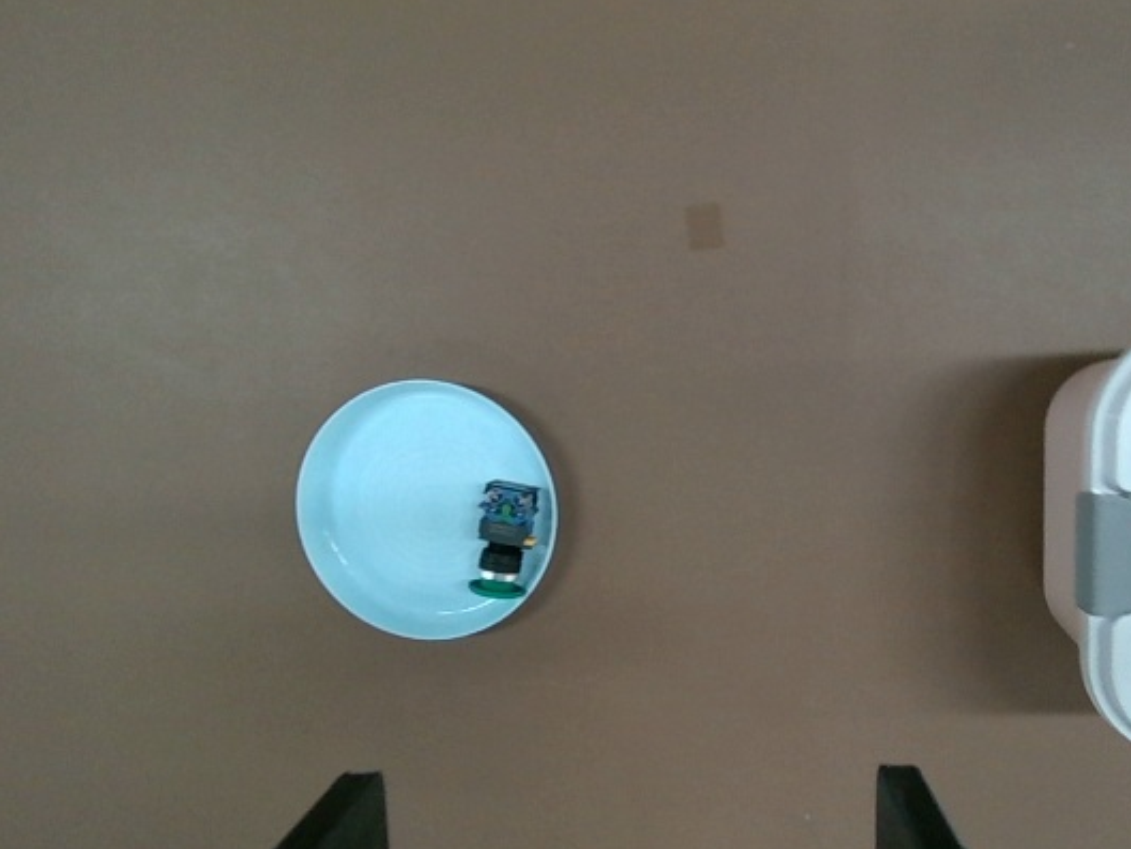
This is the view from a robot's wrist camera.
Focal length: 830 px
is the light blue plate located at (398, 465) over 0.4 m wide
[A] Yes [B] No
=> [B]
Work out how far the light blue plate located at (398, 465) is from the camera's viewpoint.
[A] 0.588 m [B] 0.219 m [C] 0.964 m [D] 0.359 m
=> [A]
